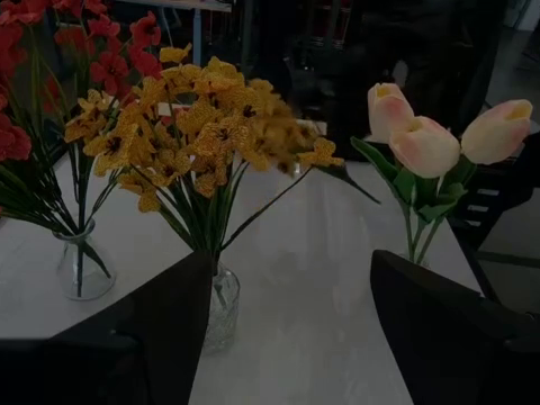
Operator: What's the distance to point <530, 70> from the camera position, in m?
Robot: Depth: 4.31 m.
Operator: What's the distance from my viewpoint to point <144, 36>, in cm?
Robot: Close to 33 cm.
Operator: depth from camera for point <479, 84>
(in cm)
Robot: Somewhere near 71 cm.
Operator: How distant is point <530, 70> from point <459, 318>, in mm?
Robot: My estimate is 5443 mm.
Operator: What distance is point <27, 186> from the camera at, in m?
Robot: Its depth is about 0.29 m.
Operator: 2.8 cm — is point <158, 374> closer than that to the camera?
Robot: no
